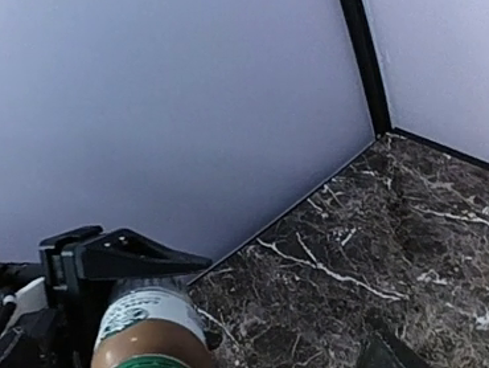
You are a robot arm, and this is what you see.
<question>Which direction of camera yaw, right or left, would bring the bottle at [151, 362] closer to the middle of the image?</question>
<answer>left</answer>
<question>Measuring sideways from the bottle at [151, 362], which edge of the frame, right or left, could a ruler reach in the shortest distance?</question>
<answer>left</answer>
